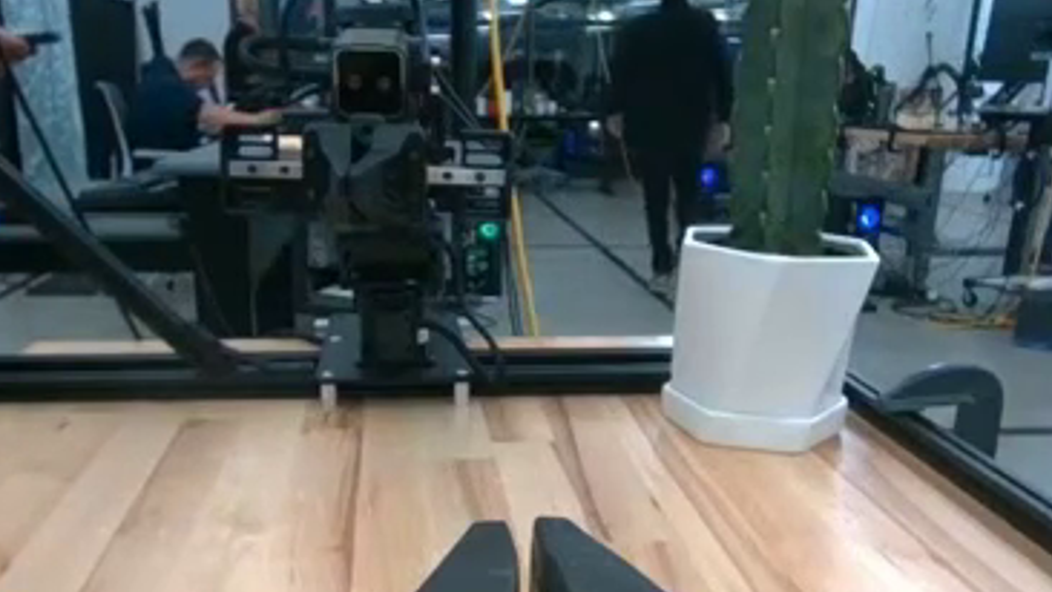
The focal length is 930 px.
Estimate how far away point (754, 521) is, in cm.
55.2
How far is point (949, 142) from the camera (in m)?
4.815
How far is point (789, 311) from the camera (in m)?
0.618
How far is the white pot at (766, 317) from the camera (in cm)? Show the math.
True span ~ 13.4 cm
Edge pixels: (757, 446), (780, 258)
Apparent span = sqrt((780 - 757)**2 + (446 - 258)**2) = 189 px
Depth = focal length * true span / apparent span = 930 * 13.4 / 189 = 65.9 cm
